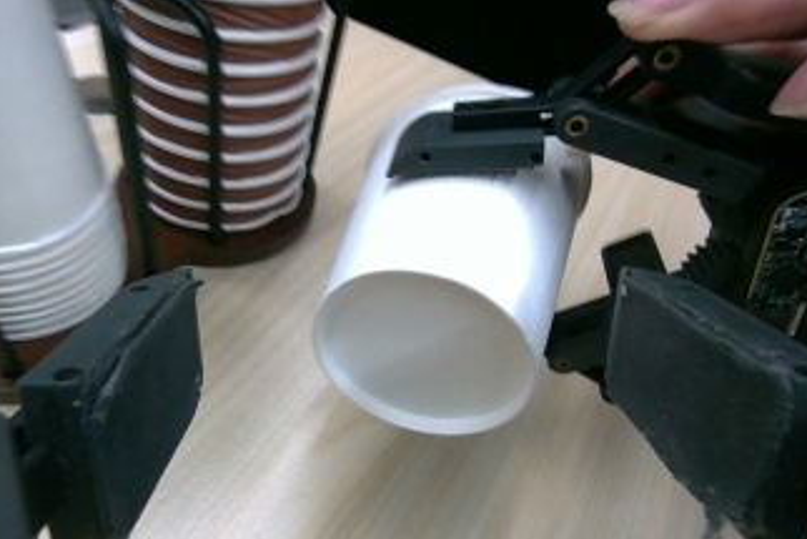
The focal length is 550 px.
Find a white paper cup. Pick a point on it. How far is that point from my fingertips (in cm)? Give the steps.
Where the fingertips would meet: at (409, 294), depth ≈ 11.4 cm
White paper cup: at (434, 314), depth ≈ 12.1 cm
Forward = object depth − fingertip depth = 12.1 − 11.4 = 0.7 cm
Right of the fingertips ≈ 0.6 cm
Down from the fingertips ≈ 0.5 cm
Total distance = √(forward² + right² + down²) = √(0.7² + 0.6² + 0.5²) = 1.0 cm
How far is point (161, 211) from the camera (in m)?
0.266
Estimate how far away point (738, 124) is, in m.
0.120
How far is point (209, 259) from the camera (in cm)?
26.7
